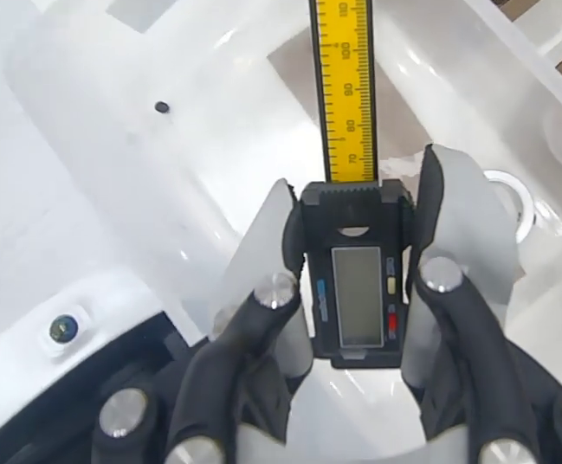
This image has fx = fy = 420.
> is the spot at pixel (x=6, y=195) more distant from the lens than the spot at pixel (x=326, y=90)
Answer in JSON.
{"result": true}
> Is the spot at pixel (x=178, y=418) at less than 56mm from the camera? Answer in JSON.
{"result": false}
> Looking at this photo, is the spot at pixel (x=546, y=430) farther from the camera than the spot at pixel (x=504, y=72)? Answer in JSON.
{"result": false}
